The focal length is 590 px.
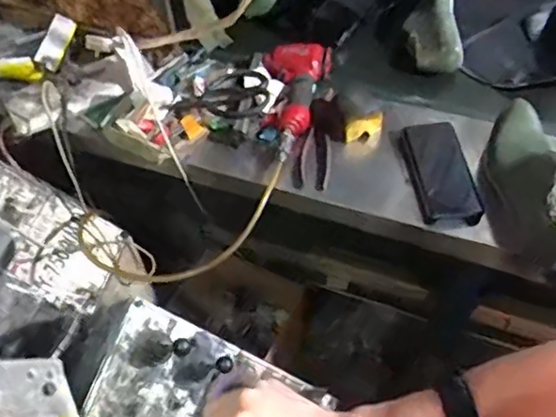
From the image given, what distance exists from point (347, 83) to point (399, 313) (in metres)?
0.637

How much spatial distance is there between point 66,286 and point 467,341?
0.924 m

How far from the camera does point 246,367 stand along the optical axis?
0.810m

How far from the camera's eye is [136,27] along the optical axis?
100.4cm

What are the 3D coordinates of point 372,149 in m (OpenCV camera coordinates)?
(0.145, -0.090, 0.911)

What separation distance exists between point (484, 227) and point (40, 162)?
2.518 feet

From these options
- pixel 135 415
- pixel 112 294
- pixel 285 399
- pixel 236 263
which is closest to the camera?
pixel 285 399

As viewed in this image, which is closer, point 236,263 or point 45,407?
point 45,407

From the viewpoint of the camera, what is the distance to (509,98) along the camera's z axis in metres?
1.003

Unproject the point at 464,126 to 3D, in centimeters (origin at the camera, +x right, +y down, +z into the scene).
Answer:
(28.6, -12.6, 90.7)

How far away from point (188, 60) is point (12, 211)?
37.6 cm

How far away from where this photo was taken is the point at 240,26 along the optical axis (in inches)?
43.93

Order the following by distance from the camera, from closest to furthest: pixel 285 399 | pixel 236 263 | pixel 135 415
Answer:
1. pixel 285 399
2. pixel 135 415
3. pixel 236 263

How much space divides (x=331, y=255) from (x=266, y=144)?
552mm

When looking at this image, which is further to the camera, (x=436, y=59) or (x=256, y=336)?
(x=256, y=336)

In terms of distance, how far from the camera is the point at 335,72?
1.044 meters

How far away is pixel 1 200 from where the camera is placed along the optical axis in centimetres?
93.1

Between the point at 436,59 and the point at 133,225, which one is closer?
the point at 436,59

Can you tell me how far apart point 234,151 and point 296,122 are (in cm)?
10.6

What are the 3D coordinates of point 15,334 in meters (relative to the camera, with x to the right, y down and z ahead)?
(-0.363, 0.175, 0.816)

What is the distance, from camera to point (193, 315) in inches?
51.97

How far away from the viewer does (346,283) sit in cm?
143.6

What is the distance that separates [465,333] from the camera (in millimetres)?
1388
